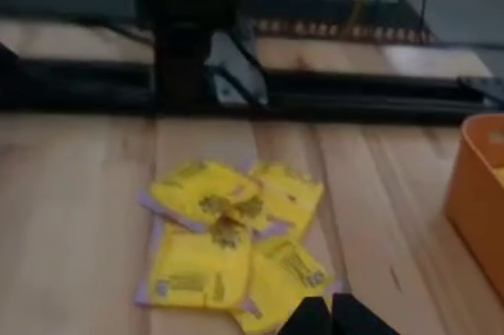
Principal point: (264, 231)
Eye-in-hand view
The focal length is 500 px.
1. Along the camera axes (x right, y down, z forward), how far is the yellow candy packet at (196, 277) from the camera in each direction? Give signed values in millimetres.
[-50, 32, 347]
